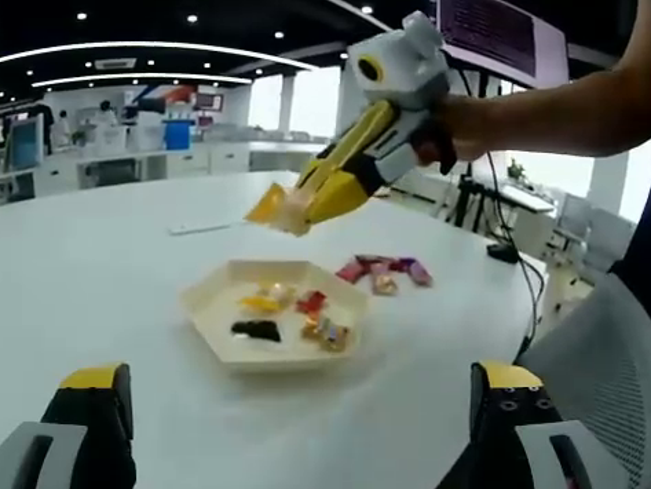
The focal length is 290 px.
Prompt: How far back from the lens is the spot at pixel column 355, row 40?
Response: 403.7 cm

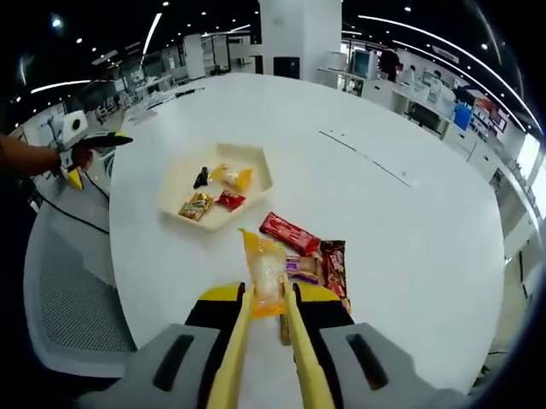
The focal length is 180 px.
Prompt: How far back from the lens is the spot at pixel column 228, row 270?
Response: 22.2 cm

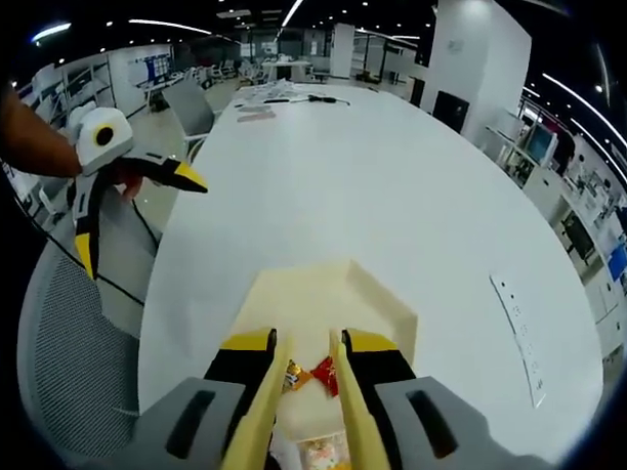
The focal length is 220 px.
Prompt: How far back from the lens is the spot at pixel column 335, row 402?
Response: 17.9 cm

